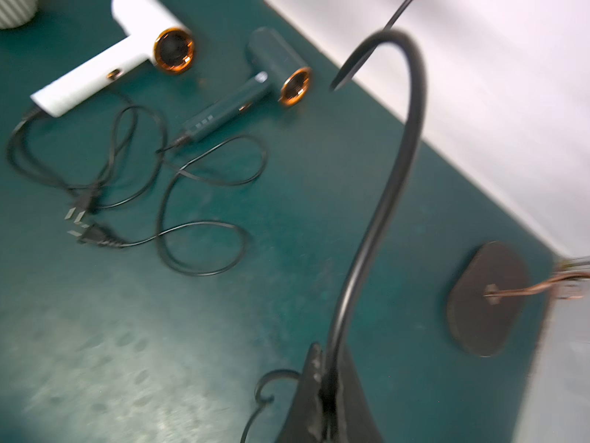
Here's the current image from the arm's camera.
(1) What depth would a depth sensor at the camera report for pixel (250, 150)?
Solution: approx. 45.4 cm
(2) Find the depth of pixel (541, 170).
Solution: approx. 41.5 cm
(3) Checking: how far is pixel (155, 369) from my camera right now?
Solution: approx. 35.3 cm
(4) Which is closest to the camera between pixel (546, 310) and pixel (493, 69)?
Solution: pixel (493, 69)
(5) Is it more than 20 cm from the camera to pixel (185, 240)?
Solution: yes
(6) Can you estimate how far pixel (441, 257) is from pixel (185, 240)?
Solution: approx. 44.6 cm
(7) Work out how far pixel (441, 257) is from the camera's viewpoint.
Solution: approx. 44.5 cm
